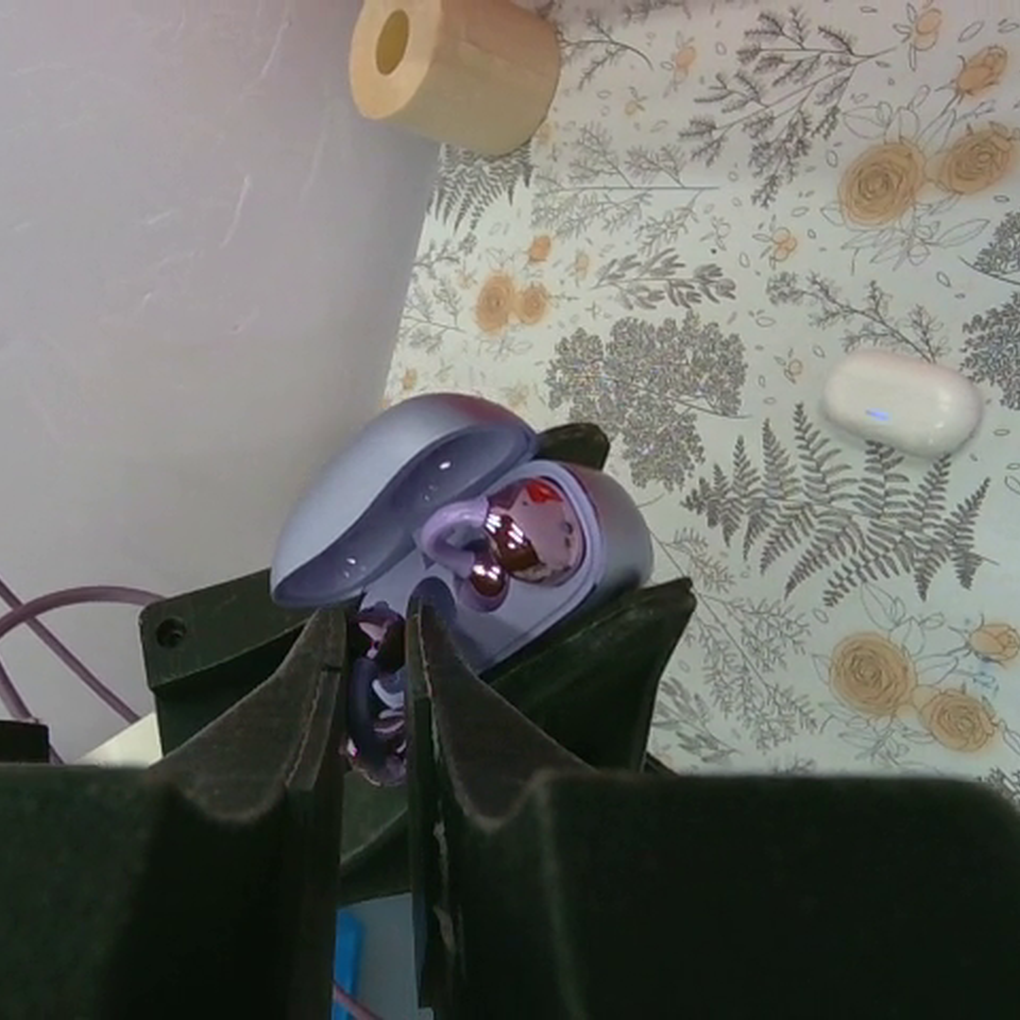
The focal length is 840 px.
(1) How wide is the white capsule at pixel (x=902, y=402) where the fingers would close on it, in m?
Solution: My estimate is 0.040 m.
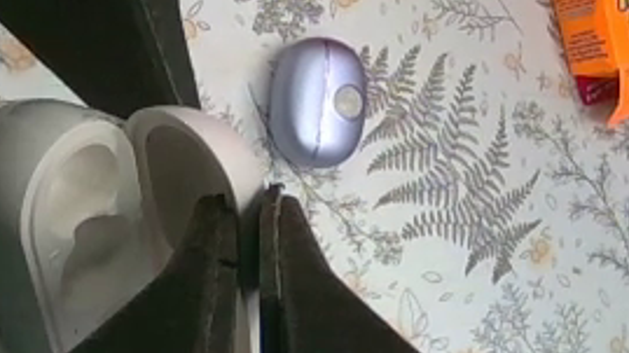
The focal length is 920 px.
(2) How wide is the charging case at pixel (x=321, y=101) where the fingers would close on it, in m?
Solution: My estimate is 0.048 m.
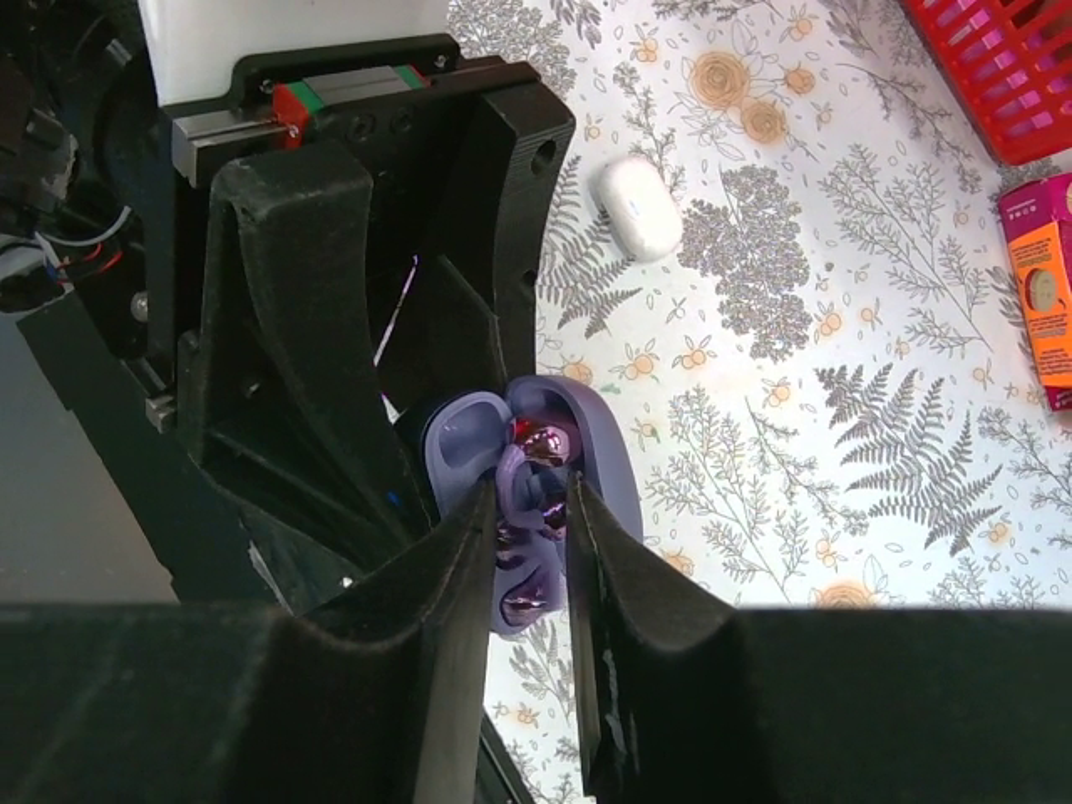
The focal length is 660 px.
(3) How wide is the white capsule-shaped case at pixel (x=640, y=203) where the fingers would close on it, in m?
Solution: My estimate is 0.040 m.
